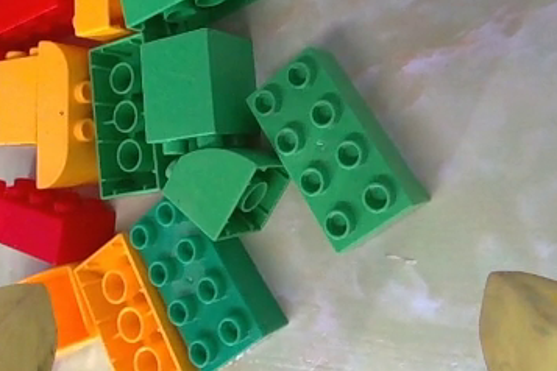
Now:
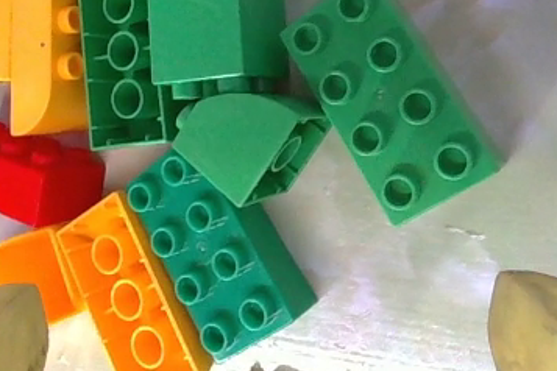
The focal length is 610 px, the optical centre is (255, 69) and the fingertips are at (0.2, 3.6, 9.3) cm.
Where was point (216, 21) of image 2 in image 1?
[194, 90]
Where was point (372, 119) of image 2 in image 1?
[315, 166]
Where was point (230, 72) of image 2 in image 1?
[205, 131]
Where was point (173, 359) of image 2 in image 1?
out of view
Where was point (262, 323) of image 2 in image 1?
[237, 338]
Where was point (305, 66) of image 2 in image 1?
[264, 125]
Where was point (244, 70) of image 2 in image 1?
[216, 130]
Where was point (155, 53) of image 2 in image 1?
[148, 118]
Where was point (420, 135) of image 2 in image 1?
[352, 177]
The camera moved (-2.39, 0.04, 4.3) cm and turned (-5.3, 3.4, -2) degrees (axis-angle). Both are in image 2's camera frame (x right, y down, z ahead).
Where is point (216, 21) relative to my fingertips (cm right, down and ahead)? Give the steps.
Match in image 1: (194, 90)
Lens distortion: small
Corrected for the turn = (194, 90) rotated by (5.3, -3.4, 2) degrees = (157, 31)
Parallax in x = 157 - 216 = -59 px
Pixels from centre = 157 - 255 = -98 px
Depth = (focal length · move right - pixels from centre · move ahead) / parallax = (610 · (-2.39) - (-98) · 4.3) / (-59) = (-1457.9 - (-421.4)) / (-59) = -1036.5 / (-59) = 17.6 cm
Right of the camera = (x - centre x) · depth / focal length = (216 - 255) · 17.6 / 610 = -1.1 cm
Down from the camera = (y - centre y) · depth / focal length = (21 - 69) · 17.6 / 610 = -1.4 cm
Offset = (right, down, depth) - fingertips = (-1.1, -1.4, 17.6) - (0.2, 3.6, 9.3) = (-1.3, -5.0, 8.3) cm
Between the fingers? no
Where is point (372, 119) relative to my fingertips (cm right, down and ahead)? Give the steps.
Match in image 1: (315, 166)
Lens distortion: small
Corrected for the turn = (315, 166) rotated by (5.3, -3.4, 2) degrees = (276, 110)
Parallax in x = 276 - 372 = -96 px
Pixels from centre = 276 - 255 = 21 px
Depth = (focal length · move right - pixels from centre · move ahead) / parallax = (610 · (-2.39) - 21 · 4.3) / (-96) = (-1457.9 - 90.3) / (-96) = -1548.2 / (-96) = 16.1 cm
Right of the camera = (x - centre x) · depth / focal length = (372 - 255) · 16.1 / 610 = 3.1 cm
Down from the camera = (y - centre y) · depth / focal length = (119 - 69) · 16.1 / 610 = 1.3 cm
Offset = (right, down, depth) - fingertips = (3.1, 1.3, 16.1) - (0.2, 3.6, 9.3) = (2.9, -2.3, 6.8) cm
Between the fingers? no
